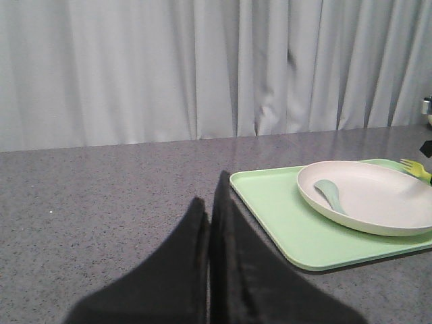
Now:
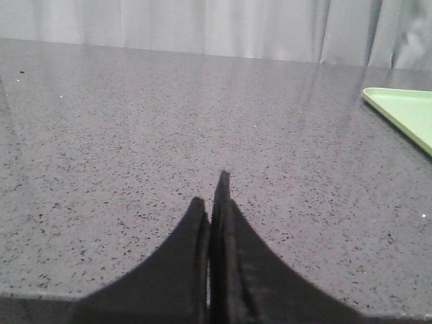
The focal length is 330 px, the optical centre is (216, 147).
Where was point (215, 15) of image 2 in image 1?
[92, 110]
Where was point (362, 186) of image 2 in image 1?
hidden
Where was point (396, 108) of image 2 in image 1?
[256, 191]
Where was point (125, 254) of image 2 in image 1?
out of view
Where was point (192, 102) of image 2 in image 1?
[74, 225]
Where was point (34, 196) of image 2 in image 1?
out of view
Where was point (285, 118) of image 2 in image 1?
[164, 227]
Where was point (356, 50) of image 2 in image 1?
[225, 125]
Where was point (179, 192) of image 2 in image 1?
out of view
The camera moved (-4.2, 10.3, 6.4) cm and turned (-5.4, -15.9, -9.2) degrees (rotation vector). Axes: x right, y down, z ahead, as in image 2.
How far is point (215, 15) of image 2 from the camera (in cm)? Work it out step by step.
Same point in image 1: (92, 110)
Lens distortion: small
Corrected for the turn = (92, 110) rotated by (5.4, 15.9, 9.2) degrees = (197, 70)
Parallax in y = 70 - 15 = 55 px
Pixels from centre = 70 - 147 = -77 px
Depth = (focal length * move down - pixels from centre * move ahead) / parallax = (330 * 10.3 - (-77) * 6.4) / 55 = (3399 - (-492.8)) / 55 = 3891.8 / 55 = 70.8 cm
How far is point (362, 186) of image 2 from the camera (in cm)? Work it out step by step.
Same point in image 1: hidden, so can't triangulate
Estimated depth ≈ 28.8 cm
